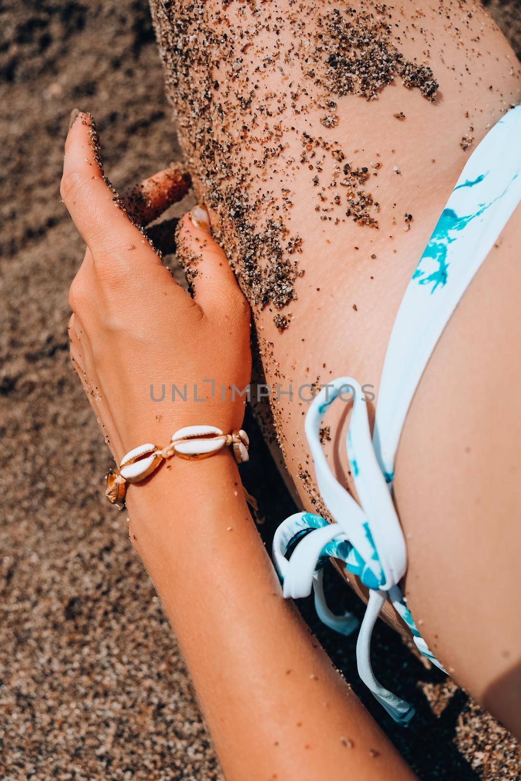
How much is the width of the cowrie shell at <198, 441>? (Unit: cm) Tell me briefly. Close to 1.6 centimetres.
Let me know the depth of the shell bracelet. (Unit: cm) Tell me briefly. Looks like 32.3 centimetres.
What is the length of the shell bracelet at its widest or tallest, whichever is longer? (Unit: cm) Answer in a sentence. It measures roughly 7.1 centimetres.
